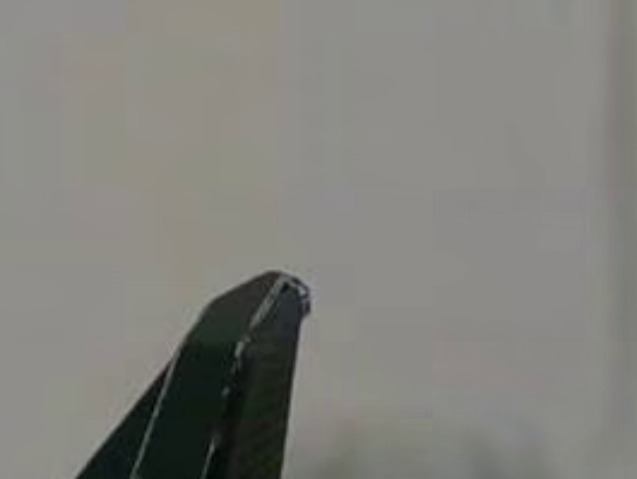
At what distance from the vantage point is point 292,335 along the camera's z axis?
0.113 meters

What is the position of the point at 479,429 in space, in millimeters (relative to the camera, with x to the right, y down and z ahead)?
(50, 59, 308)

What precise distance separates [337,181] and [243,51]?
0.078 meters

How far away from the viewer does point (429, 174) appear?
1.190 feet

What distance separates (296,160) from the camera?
0.371 meters

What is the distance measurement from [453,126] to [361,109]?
0.037 meters

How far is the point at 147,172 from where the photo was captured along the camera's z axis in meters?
0.373

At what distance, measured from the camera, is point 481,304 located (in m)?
0.331

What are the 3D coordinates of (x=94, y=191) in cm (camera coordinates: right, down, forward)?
(-8.1, -1.8, 36.9)

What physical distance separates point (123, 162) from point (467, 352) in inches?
5.82

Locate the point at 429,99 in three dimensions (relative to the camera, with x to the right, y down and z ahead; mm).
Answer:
(44, -55, 383)

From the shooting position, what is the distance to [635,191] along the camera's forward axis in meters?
0.351

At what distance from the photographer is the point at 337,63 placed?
0.396 m

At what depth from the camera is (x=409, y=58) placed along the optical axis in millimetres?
395

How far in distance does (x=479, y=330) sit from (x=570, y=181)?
0.236ft

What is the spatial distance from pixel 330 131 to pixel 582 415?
0.144 meters

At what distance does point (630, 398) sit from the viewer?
309mm

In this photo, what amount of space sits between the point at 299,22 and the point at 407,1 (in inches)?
1.87
